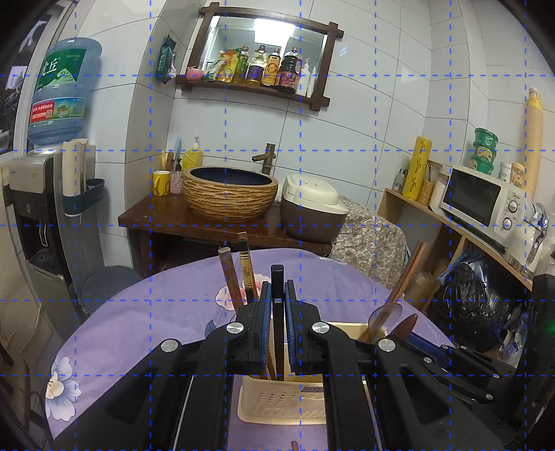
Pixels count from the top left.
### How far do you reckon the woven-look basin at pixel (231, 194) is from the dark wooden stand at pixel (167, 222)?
Around 24 centimeters.

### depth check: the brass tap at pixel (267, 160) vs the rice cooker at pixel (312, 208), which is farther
The brass tap, by depth.

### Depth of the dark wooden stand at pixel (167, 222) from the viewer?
Roughly 65 centimeters.

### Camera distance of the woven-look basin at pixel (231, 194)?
About 66 centimeters.

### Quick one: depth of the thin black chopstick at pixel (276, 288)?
Maybe 12 centimeters.

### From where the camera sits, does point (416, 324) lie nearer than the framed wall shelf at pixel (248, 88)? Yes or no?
yes

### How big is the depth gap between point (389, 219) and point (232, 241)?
Around 56 centimeters deeper.

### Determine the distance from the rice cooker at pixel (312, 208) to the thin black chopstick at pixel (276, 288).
I'd say 55 centimeters.

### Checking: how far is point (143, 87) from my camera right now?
Around 53 centimeters.

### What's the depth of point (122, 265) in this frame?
Close to 75 centimeters.

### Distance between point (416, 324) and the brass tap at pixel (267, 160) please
About 88 centimeters apart.

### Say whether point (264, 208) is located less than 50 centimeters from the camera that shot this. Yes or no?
no

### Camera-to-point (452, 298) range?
Somewhere near 56 centimeters.

